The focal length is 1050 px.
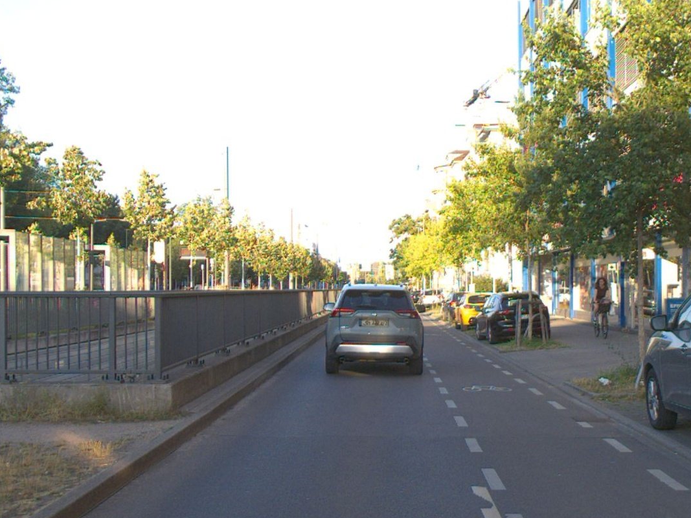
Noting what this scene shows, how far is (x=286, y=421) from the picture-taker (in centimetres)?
1279

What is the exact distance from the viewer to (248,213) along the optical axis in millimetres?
72954

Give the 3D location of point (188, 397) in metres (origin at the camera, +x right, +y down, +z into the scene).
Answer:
(-1.92, 1.62, 12.91)

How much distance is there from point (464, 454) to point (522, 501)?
96.6 inches

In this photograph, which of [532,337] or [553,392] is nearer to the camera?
[553,392]

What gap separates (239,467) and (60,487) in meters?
1.91

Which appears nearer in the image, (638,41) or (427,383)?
(638,41)

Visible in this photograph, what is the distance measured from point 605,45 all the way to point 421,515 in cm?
1039

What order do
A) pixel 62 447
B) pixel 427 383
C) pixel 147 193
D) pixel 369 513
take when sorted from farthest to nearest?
pixel 147 193
pixel 427 383
pixel 62 447
pixel 369 513

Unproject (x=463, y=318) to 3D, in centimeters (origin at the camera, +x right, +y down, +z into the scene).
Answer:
(470, 224, 4143)

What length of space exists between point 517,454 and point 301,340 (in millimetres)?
19191

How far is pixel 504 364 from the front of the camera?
23249 millimetres

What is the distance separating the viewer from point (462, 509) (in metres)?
7.53

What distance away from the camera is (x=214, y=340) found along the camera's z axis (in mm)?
15987

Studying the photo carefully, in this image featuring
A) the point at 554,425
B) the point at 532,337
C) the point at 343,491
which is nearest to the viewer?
the point at 343,491

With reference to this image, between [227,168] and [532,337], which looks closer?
[532,337]

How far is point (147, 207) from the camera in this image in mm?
42645

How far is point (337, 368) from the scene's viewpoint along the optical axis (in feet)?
63.0

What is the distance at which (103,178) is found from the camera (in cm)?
3236

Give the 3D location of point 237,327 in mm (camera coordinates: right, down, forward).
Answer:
(-1919, 1160, 18693)

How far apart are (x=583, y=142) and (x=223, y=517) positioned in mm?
10876

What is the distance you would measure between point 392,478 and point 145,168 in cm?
3561

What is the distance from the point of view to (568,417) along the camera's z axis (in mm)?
13249
